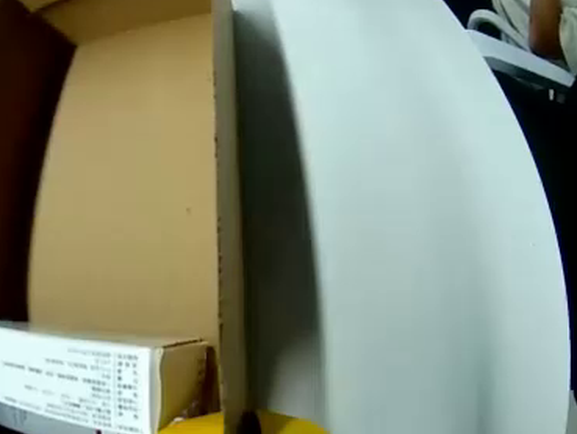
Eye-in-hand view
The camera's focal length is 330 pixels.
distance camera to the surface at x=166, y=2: 0.192 metres
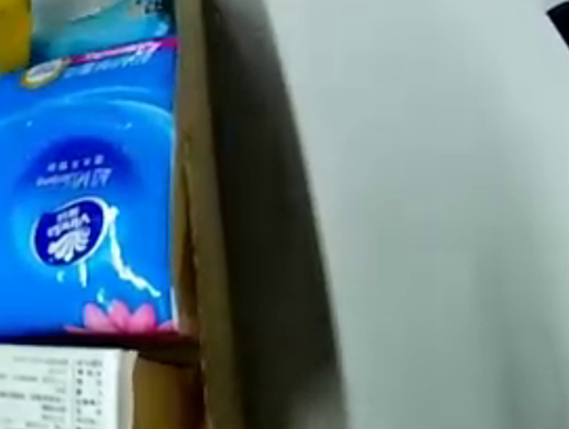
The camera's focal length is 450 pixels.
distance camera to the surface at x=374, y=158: 0.180 metres
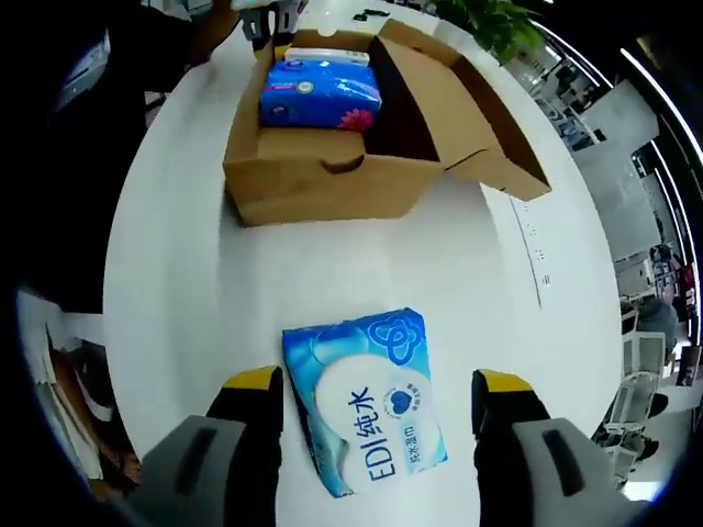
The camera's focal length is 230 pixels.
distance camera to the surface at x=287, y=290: 0.192 metres
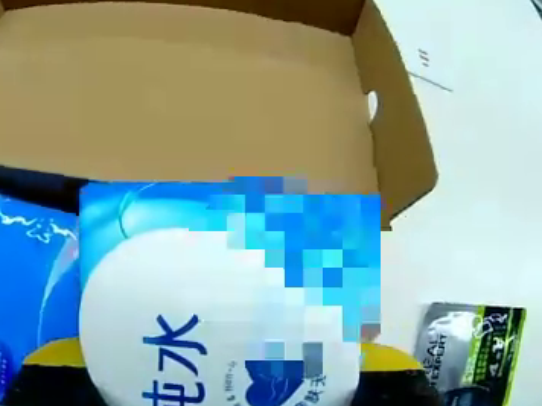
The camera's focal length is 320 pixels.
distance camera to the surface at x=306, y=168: 0.151 metres
